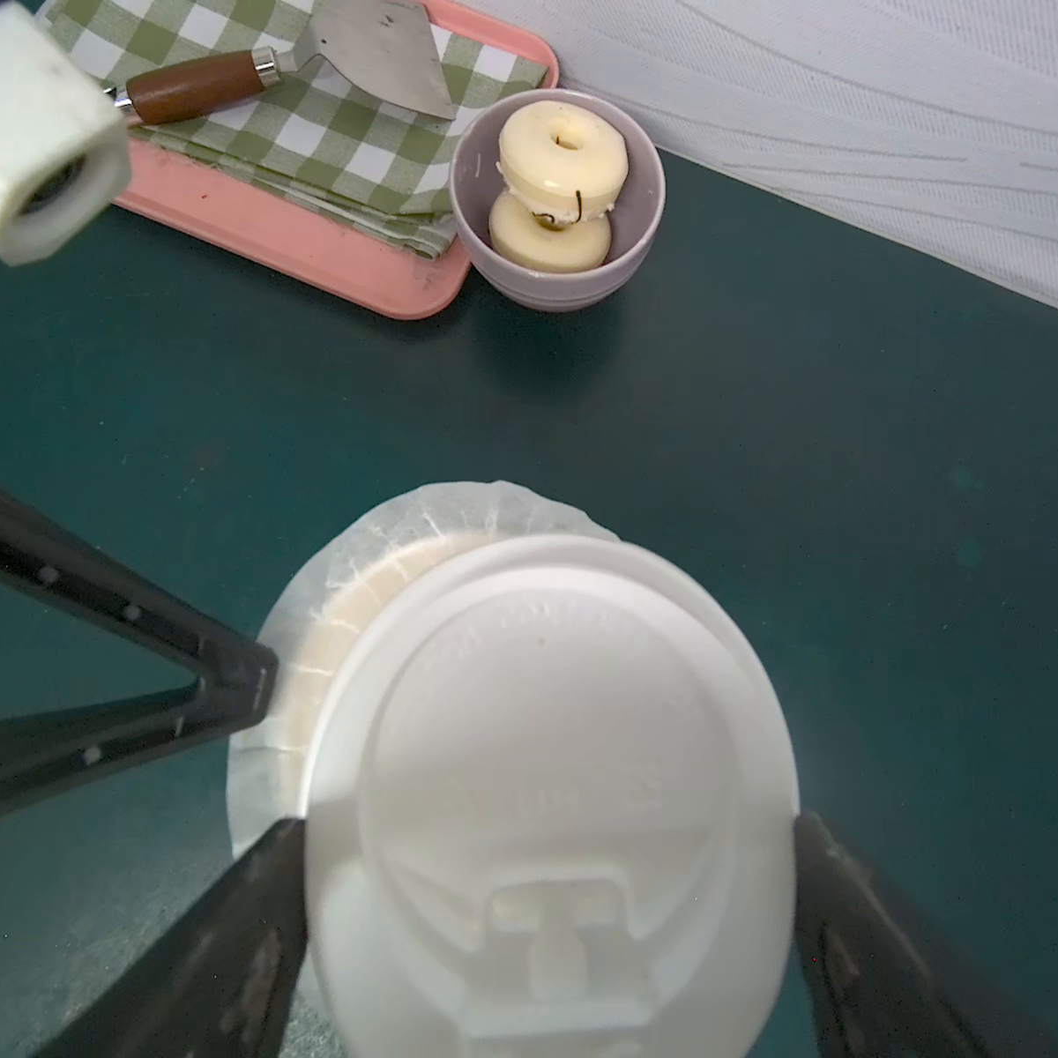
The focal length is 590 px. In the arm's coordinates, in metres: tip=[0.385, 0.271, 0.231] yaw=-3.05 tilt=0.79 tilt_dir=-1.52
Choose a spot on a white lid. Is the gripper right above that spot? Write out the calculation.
White lid: at (544, 778)
Going straight down, the gripper lands at: (530, 858)
Gap right in the image ~ 0.002 m
Gap up in the image ~ 0.011 m
Image right, in the arm's axes = (cos(yaw), sin(yaw)) = (cos(-3.05), sin(-3.05)) = (-0.996, -0.091)
Image up, in the arm's axes = (-sin(yaw), cos(yaw)) = (0.091, -0.996)
Move = gap right * image right + gap up * image up = 0.002 * (-0.996, -0.091) + 0.011 * (0.091, -0.996) = (-0.001, -0.011) m
New position = tip + move = (0.385, 0.271) + (-0.001, -0.011) = (0.384, 0.260) m
Distance to move = sqrt((-0.001)**2 + (-0.011)**2) = 0.011 m
Lined up (within 0.02 m)? 0.011 < 0.02, so yes
